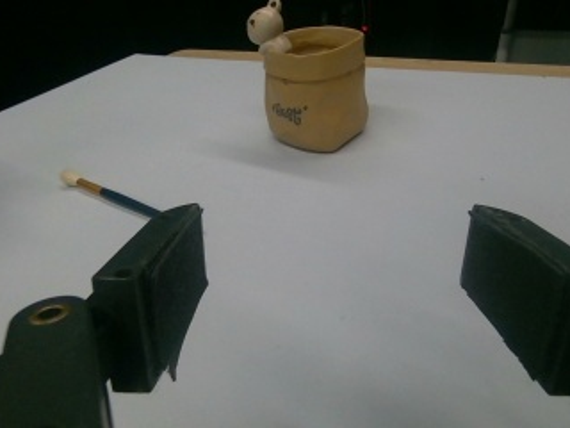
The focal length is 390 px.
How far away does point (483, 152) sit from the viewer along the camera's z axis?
270 millimetres

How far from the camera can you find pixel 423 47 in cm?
165.6

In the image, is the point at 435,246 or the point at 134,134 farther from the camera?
the point at 134,134

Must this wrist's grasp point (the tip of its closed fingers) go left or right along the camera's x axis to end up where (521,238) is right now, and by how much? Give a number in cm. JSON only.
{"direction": "right", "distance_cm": 3.6}

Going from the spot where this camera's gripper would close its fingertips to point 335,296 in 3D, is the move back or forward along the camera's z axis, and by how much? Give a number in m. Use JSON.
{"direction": "forward", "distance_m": 0.082}

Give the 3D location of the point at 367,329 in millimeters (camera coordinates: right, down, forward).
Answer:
(38, 53, 176)

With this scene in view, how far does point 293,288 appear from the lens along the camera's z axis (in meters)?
0.204

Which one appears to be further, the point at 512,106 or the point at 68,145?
the point at 68,145

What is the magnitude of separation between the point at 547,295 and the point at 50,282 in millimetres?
256

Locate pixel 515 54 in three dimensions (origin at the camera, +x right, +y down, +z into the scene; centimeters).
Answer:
(90.2, -62.2, 146.7)

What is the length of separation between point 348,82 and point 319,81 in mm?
23

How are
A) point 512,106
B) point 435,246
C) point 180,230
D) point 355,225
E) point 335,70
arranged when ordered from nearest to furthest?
point 180,230 < point 435,246 < point 355,225 < point 335,70 < point 512,106

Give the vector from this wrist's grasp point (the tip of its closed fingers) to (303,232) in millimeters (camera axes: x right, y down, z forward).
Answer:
(-2, 3, 125)

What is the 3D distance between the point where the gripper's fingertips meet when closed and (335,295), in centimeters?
9.0

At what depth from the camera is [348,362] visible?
16.5cm

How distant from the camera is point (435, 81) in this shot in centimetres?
38.5

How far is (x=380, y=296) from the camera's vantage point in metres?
0.189

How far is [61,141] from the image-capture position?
410 millimetres

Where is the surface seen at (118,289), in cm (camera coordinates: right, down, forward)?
(-2.9, 1.3, 6.8)

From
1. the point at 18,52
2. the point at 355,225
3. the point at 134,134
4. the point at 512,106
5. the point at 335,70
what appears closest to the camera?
the point at 355,225

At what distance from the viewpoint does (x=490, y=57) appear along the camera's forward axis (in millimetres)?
1582

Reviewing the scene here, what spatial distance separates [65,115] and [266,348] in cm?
43.0

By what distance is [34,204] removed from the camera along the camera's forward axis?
317 mm

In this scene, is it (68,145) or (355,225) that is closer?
(355,225)

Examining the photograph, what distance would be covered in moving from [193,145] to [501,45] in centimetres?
157.8

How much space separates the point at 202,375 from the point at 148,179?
7.60 inches

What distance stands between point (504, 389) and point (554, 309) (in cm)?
9.8
